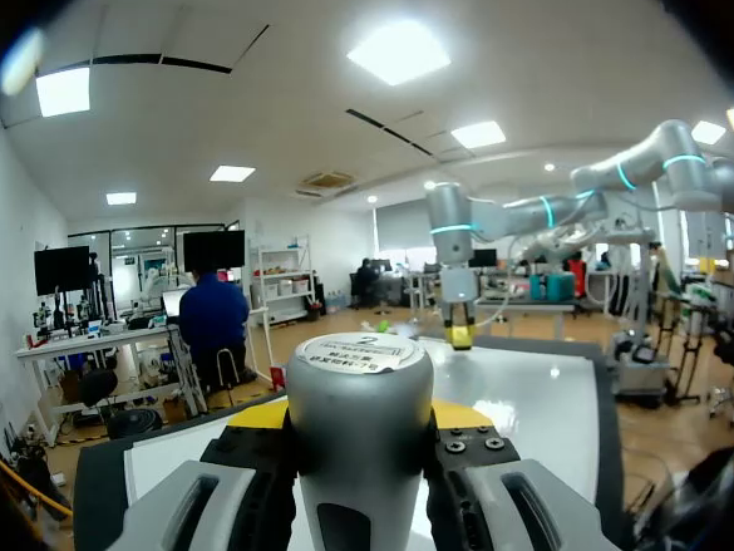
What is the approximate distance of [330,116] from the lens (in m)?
2.426

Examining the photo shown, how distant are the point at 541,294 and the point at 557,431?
139.1 centimetres

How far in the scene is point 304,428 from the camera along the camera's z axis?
0.237 feet

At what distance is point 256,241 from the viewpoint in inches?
192.85

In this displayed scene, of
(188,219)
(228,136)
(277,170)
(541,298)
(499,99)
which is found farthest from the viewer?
(188,219)

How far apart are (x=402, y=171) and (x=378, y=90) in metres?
2.379

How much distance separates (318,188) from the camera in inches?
195.67

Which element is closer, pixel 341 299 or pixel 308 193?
pixel 308 193

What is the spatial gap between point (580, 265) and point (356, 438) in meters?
4.668

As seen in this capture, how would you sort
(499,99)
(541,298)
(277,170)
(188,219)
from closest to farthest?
1. (541,298)
2. (499,99)
3. (277,170)
4. (188,219)

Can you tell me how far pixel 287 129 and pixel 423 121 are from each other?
1528 mm

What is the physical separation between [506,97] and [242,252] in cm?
302.2

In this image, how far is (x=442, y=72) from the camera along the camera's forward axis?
5.593 feet

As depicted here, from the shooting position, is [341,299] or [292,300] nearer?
[292,300]

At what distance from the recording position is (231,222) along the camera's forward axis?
17.156 feet

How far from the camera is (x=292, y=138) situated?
2.825 metres

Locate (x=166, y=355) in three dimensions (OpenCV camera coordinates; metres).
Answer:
(-2.519, 0.968, 2.518)

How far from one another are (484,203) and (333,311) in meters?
5.401

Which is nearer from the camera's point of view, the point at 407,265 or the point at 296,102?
the point at 296,102

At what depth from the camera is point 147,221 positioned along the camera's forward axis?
166.97 inches

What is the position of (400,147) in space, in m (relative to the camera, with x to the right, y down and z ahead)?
(0.469, -1.783, 3.373)

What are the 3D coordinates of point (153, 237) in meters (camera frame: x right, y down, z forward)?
(-4.596, -0.890, 4.344)

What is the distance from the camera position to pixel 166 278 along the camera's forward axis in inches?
92.55
